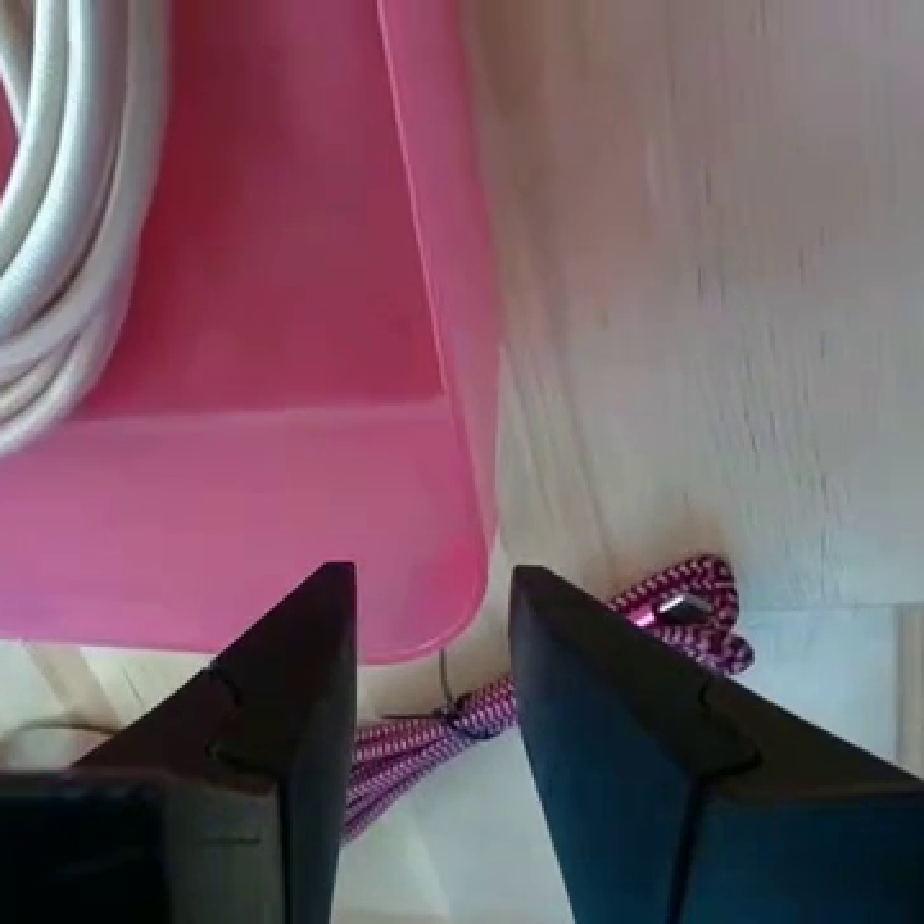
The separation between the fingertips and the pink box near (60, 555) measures 0.100 meters.
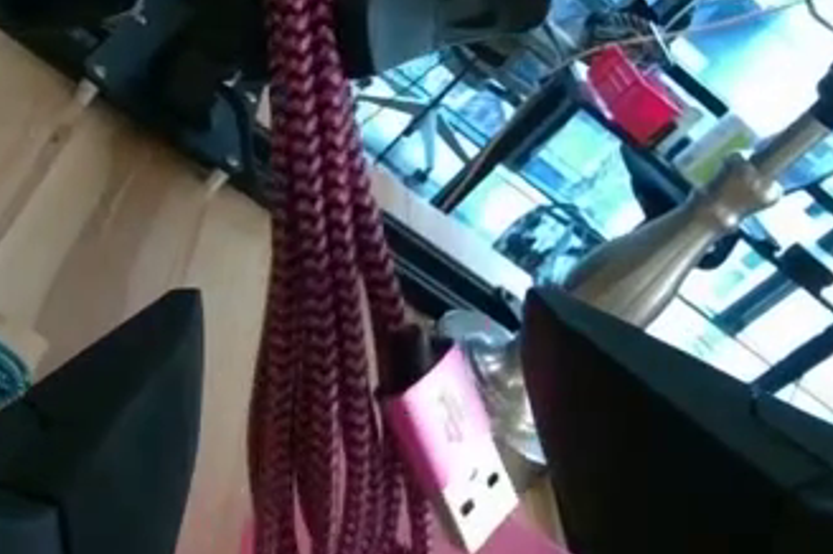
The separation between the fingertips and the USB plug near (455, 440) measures 0.024 meters.
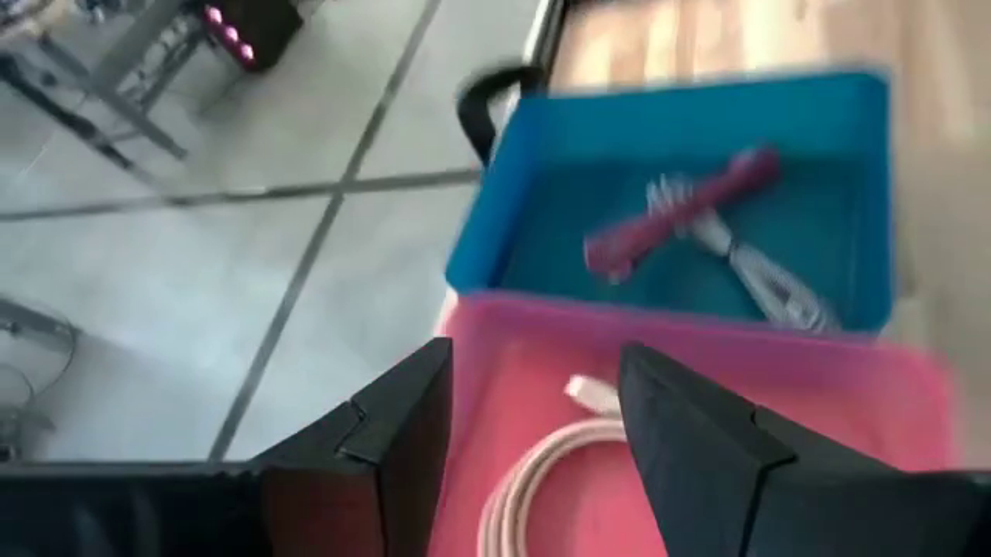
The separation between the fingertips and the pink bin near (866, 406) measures 0.251 meters.
